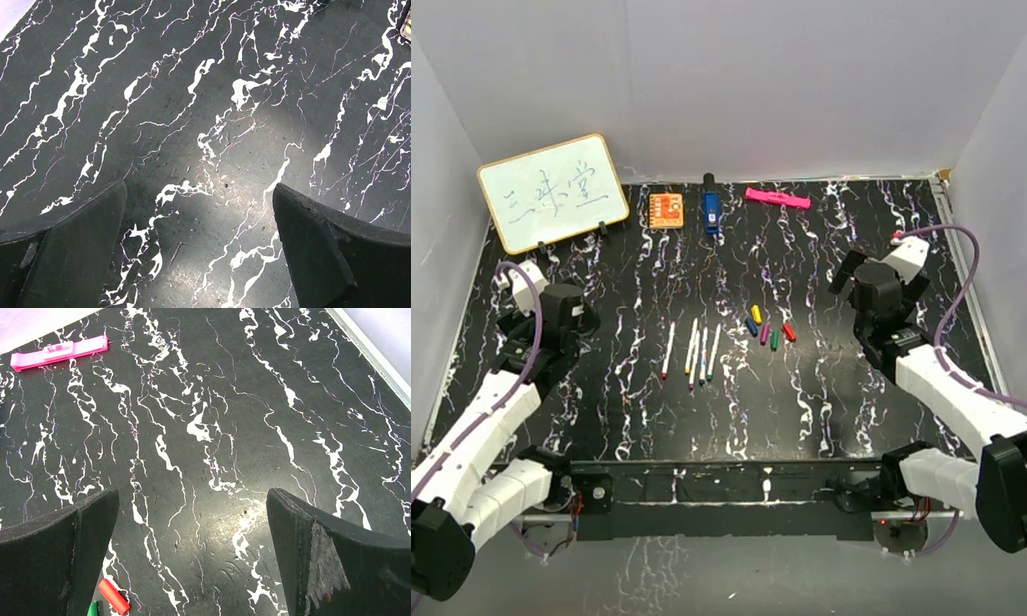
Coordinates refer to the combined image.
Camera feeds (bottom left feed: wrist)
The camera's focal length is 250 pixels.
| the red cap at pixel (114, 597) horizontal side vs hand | left |
